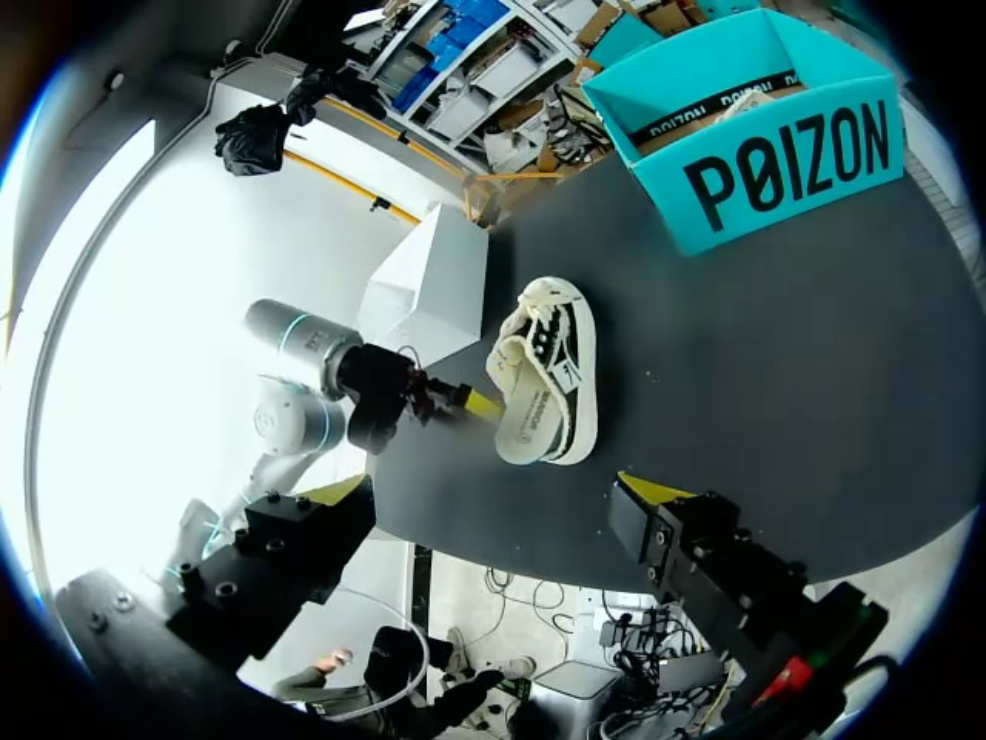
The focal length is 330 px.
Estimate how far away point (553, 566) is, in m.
0.33
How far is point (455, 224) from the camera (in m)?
0.64
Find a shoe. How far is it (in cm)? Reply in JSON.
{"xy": [546, 378], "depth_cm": 32.2}
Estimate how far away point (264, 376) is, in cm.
36.8
